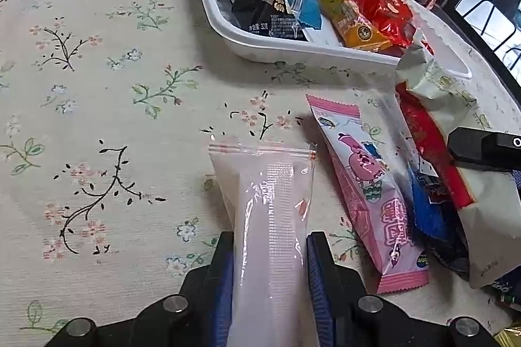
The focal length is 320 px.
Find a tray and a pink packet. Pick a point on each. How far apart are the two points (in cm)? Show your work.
Tray: at (229, 34), depth: about 16.9 cm
Pink packet: at (365, 191), depth: about 16.1 cm
Gap across the image: about 11.2 cm
Depth gap = 16.9 - 16.1 = 0.8 cm
Total distance = sqrt(gap across the image^2 + depth gap^2) = sqrt(11.2^2 + 0.8^2) = 11.2 cm
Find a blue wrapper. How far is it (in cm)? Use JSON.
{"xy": [431, 212], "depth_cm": 16.2}
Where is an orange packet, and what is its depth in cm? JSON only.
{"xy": [350, 19], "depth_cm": 26.1}
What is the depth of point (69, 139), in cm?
13.5
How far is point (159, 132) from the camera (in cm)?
15.6
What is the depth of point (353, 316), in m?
0.073
